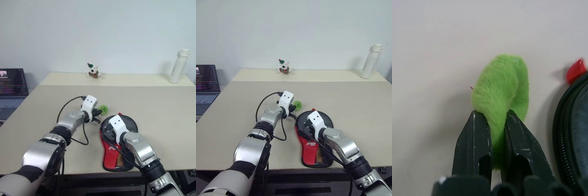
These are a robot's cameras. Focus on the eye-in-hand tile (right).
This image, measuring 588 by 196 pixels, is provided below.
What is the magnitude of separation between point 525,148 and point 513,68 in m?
0.045

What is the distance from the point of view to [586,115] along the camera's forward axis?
13.3 centimetres

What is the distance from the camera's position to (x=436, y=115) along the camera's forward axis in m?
0.135

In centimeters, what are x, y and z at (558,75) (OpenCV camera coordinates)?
(6.8, -2.3, 16.6)

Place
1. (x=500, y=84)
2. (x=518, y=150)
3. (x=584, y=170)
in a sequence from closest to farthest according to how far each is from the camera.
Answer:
(x=518, y=150)
(x=500, y=84)
(x=584, y=170)

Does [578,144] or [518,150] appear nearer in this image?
[518,150]

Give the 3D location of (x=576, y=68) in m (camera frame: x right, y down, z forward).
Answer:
(0.083, -0.028, 0.162)

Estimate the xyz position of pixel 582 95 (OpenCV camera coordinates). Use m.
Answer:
(0.078, -0.002, 0.142)

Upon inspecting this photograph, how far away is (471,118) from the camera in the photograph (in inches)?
3.02

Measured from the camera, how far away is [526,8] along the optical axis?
0.772ft

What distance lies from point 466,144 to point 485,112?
0.061 feet

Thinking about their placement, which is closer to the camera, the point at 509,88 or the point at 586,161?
the point at 509,88

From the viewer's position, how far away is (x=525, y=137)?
0.070m

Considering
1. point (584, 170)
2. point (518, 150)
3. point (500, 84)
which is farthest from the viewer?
point (584, 170)

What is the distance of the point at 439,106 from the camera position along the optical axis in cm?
14.0

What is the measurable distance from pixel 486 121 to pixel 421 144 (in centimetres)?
7.1

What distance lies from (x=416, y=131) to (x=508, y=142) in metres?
0.089

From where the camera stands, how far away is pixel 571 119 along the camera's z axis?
0.131m

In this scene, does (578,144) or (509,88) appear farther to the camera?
(578,144)

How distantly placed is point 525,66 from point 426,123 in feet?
0.293

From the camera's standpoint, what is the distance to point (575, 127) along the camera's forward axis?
12.8 centimetres

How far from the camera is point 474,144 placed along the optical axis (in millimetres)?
64
